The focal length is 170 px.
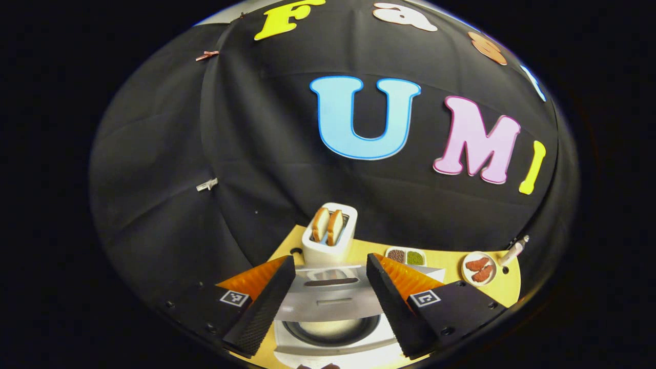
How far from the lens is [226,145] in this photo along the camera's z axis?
1.891 ft

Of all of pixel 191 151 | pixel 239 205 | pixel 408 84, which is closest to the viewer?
pixel 408 84

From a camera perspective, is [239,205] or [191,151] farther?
[239,205]

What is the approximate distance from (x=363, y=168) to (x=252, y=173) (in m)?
0.451

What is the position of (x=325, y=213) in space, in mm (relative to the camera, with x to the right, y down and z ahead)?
(-11, 85, 478)

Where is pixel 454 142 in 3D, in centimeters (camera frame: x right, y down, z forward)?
(39.7, -16.3, 38.7)

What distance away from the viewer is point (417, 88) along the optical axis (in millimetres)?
341

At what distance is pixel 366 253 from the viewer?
55.3cm

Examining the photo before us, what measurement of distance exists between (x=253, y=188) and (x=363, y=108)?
1.850 feet

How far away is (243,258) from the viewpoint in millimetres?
798

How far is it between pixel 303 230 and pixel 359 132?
1.607 ft

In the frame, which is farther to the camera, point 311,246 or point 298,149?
point 298,149

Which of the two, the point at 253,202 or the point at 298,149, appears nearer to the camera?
the point at 298,149

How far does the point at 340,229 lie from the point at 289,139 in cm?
38.0

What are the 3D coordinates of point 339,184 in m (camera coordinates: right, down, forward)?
(0.034, -0.013, 0.580)

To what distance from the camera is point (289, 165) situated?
585 millimetres

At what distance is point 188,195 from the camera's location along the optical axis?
20.15 inches

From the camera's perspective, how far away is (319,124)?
19.29 inches

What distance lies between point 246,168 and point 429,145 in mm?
692

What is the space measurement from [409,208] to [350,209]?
0.219 metres

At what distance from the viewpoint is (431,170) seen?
458 mm

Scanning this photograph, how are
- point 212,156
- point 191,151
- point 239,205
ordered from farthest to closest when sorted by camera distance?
point 239,205 → point 212,156 → point 191,151

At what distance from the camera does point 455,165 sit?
0.419 meters
